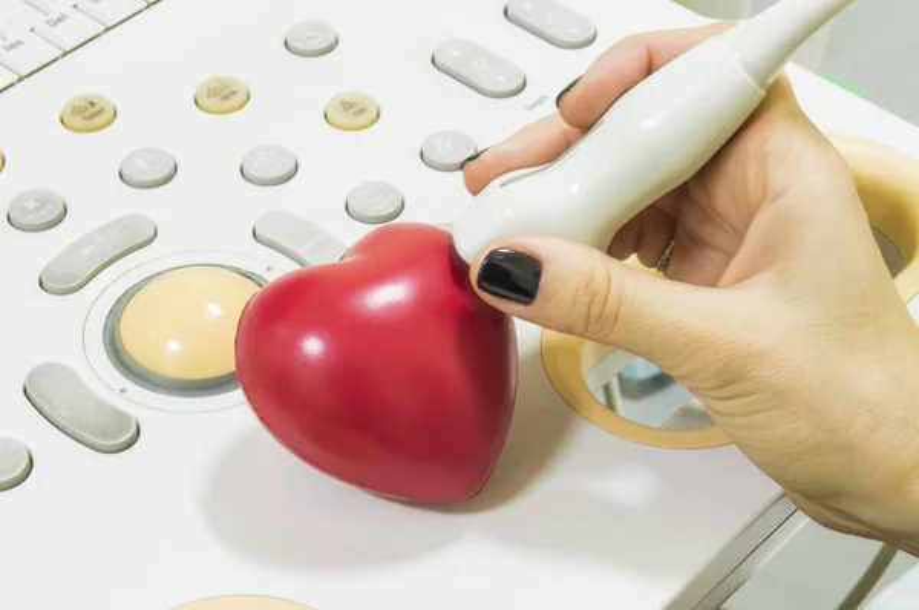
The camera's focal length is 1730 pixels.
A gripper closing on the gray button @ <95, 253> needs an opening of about 1.0 cm.
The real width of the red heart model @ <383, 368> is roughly 6.9 cm.
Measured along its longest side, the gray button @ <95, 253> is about 3.5 cm.
